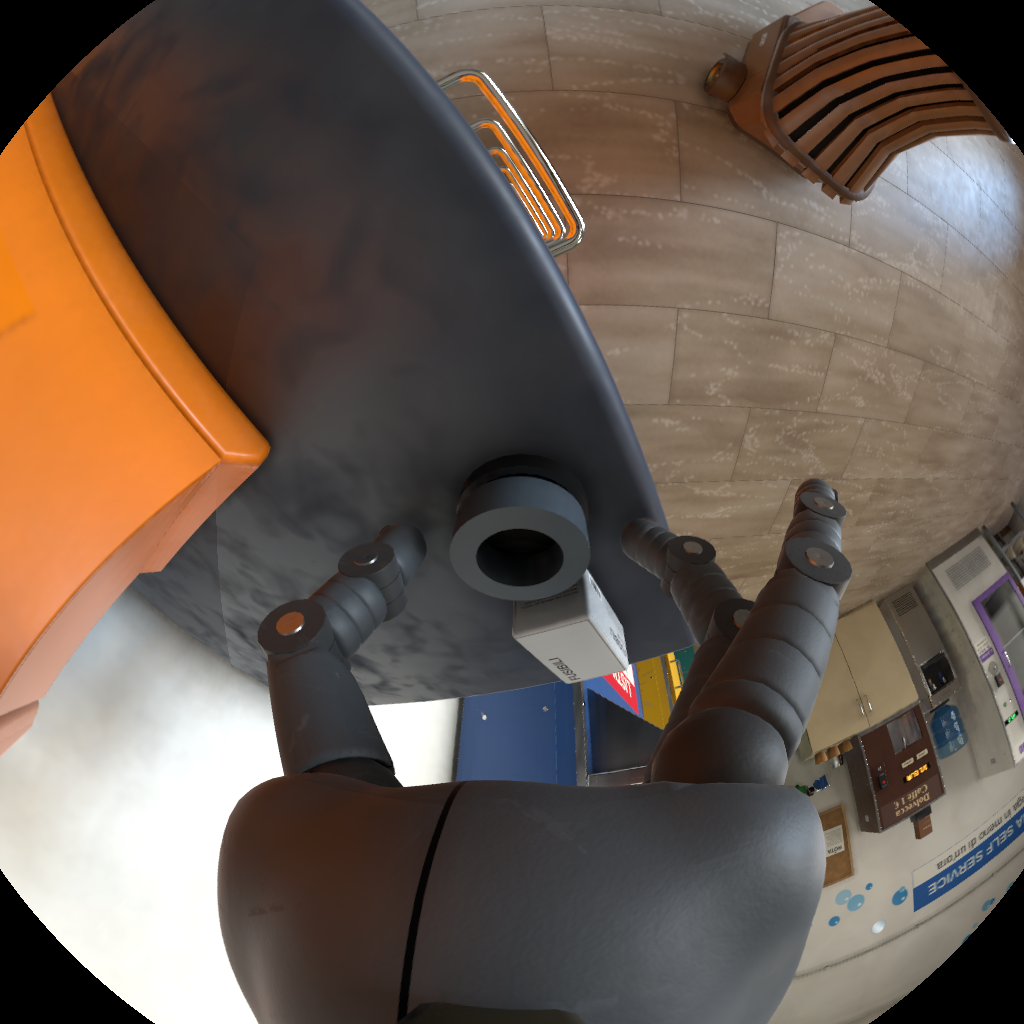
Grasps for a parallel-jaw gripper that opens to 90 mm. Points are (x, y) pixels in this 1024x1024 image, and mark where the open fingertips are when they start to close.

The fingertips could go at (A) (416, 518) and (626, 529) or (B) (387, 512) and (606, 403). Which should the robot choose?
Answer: A

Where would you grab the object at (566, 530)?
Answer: [[429, 517], [617, 520]]

